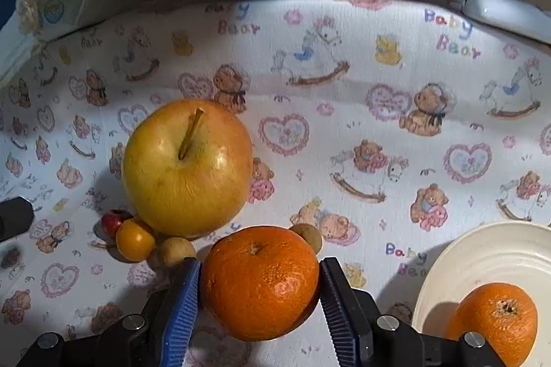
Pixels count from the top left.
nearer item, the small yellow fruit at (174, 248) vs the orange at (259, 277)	orange
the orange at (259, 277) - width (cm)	4
